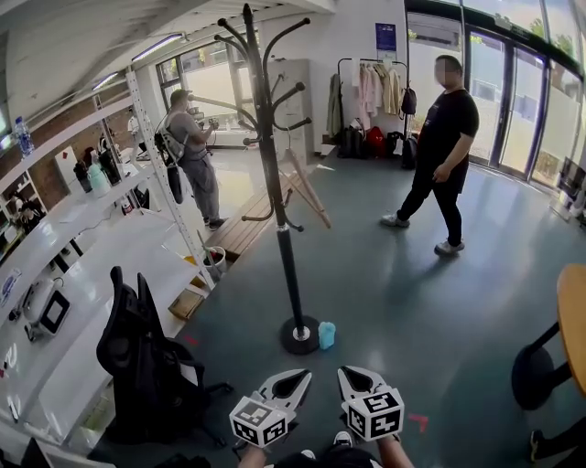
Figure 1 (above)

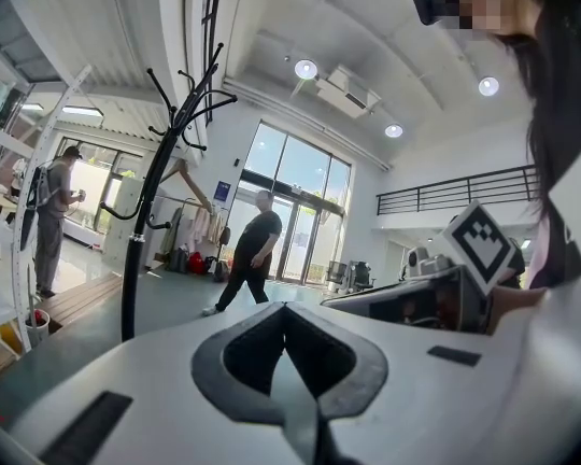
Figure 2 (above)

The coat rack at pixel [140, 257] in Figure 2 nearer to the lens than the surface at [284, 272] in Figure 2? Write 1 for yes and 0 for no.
1
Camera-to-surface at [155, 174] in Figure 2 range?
The surface at [155, 174] in Figure 2 is at a depth of 41.0 cm.
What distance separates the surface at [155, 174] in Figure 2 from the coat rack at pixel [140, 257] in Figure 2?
Between the surface at [155, 174] in Figure 2 and the coat rack at pixel [140, 257] in Figure 2, the distance is 28.5 cm.
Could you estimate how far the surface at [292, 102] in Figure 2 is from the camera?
The distance from the camera to the surface at [292, 102] in Figure 2 is 383.2 cm.
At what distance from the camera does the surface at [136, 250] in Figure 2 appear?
The surface at [136, 250] in Figure 2 lies at roughly 40.4 cm from the camera.
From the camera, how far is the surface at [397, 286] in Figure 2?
From the lens, the surface at [397, 286] in Figure 2 is about 13.3 cm away.
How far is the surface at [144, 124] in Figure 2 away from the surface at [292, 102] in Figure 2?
In the real scene, the surface at [144, 124] in Figure 2 and the surface at [292, 102] in Figure 2 are separated by 379.5 cm, point to point.
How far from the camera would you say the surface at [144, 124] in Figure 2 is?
The camera is separated from the surface at [144, 124] in Figure 2 by 214.2 cm.
